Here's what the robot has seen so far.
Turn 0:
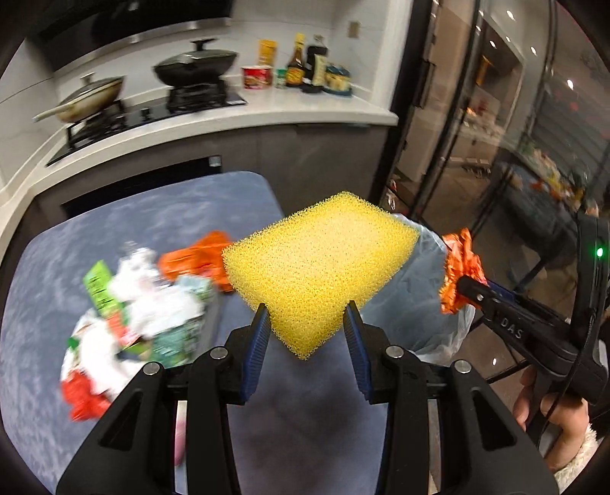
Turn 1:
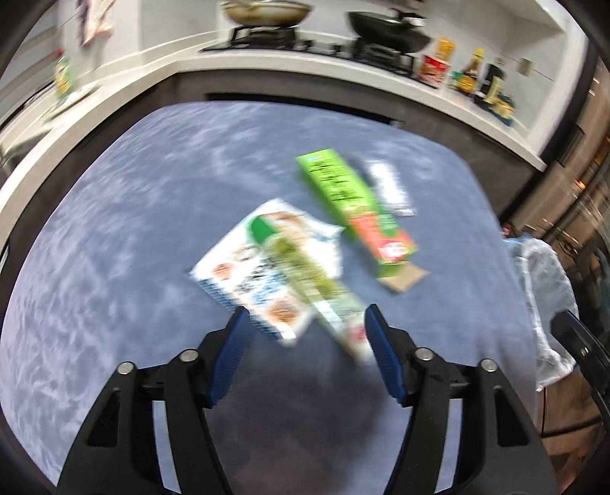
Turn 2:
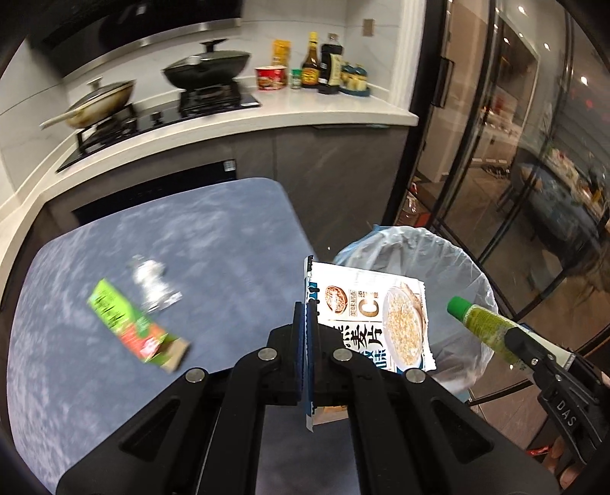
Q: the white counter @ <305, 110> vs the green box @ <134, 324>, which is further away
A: white counter
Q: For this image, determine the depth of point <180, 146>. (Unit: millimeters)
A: 506
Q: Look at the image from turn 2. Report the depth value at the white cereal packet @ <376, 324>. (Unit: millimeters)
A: 141
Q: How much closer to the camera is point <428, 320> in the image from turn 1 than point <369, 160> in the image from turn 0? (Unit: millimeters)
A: 700
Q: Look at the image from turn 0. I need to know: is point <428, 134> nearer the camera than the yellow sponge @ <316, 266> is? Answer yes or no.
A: no
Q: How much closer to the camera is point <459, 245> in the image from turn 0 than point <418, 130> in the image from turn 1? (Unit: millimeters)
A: 378
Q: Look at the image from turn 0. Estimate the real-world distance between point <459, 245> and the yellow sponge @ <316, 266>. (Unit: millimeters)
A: 163
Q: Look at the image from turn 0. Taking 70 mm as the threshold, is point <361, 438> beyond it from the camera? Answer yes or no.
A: yes
